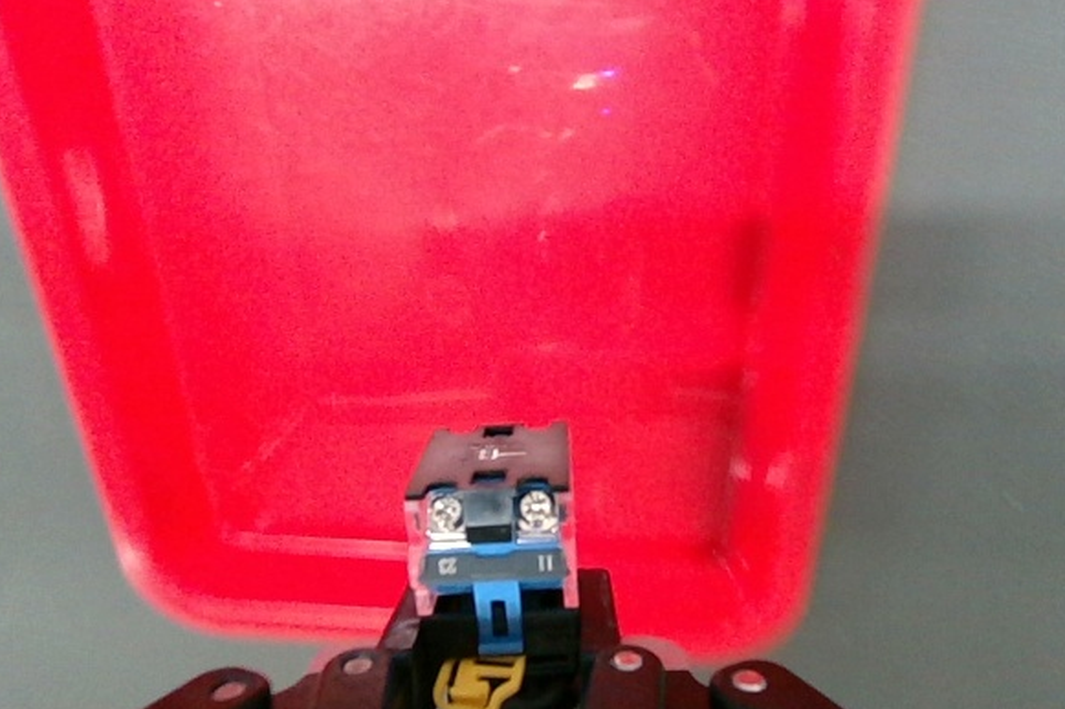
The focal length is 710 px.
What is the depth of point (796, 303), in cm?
23.1
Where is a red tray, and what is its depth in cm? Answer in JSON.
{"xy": [358, 189], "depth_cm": 23.8}
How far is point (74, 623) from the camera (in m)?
0.332
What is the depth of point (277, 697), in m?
0.118
